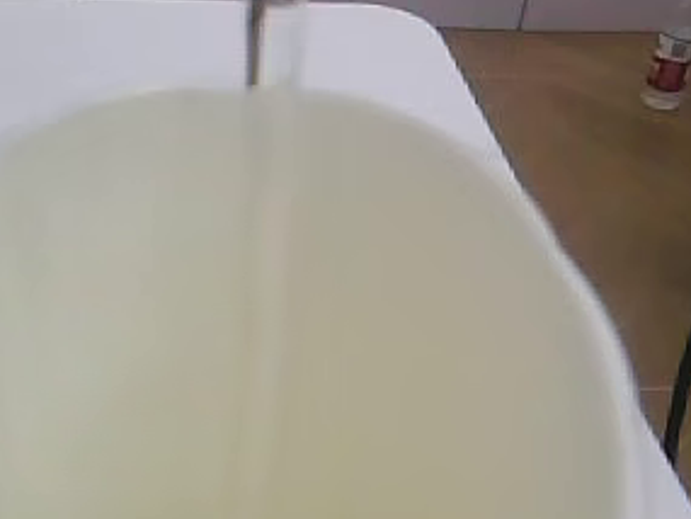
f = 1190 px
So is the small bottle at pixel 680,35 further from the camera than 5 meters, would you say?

No

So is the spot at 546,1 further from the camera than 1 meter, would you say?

Yes

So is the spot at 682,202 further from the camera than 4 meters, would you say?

No

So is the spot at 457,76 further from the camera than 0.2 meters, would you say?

Yes

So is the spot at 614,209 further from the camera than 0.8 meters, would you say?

Yes

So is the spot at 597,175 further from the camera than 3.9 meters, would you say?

No

